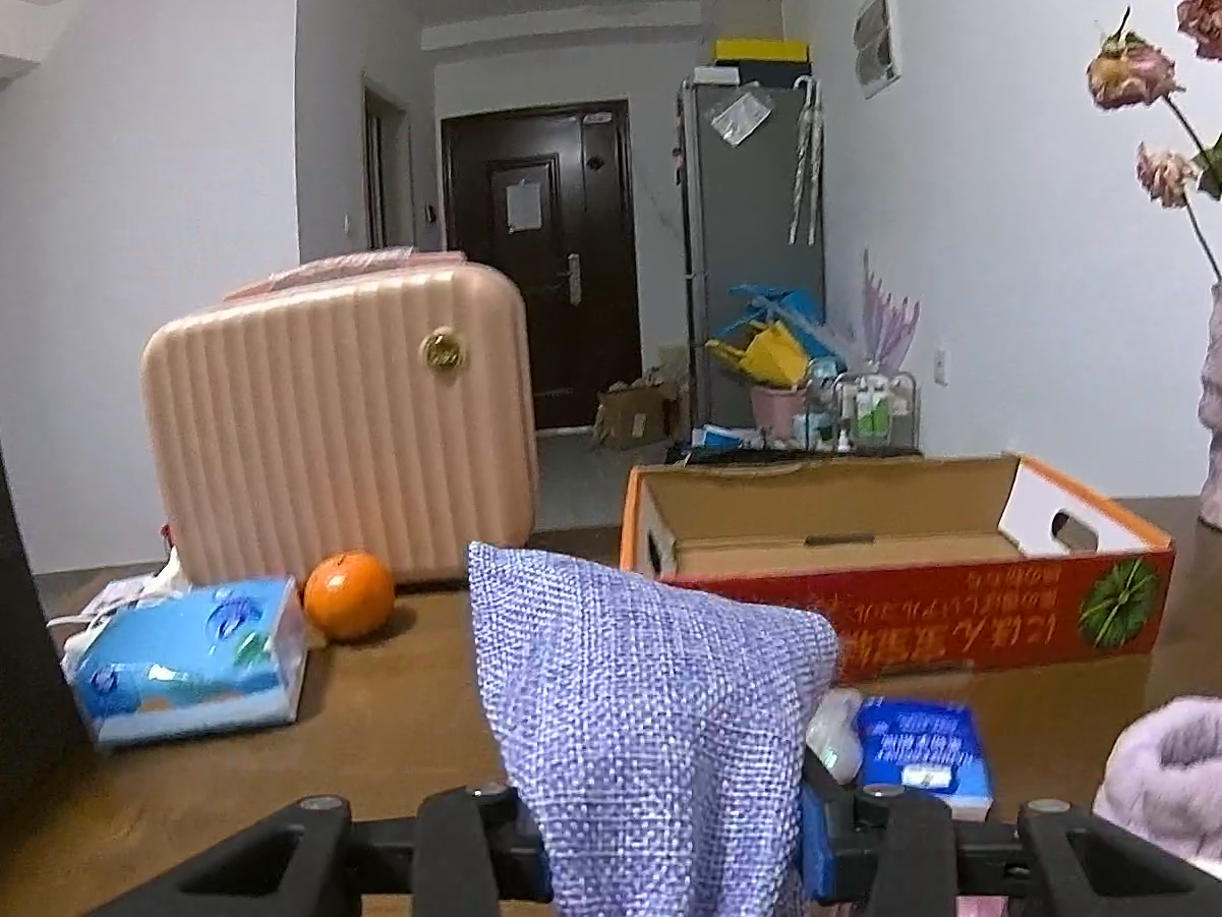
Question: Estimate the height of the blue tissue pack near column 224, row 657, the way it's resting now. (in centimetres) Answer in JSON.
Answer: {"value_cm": 6.4}

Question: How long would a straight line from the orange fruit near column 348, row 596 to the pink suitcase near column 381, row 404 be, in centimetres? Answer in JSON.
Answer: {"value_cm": 13.7}

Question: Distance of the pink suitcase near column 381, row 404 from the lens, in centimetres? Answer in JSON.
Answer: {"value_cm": 49.7}

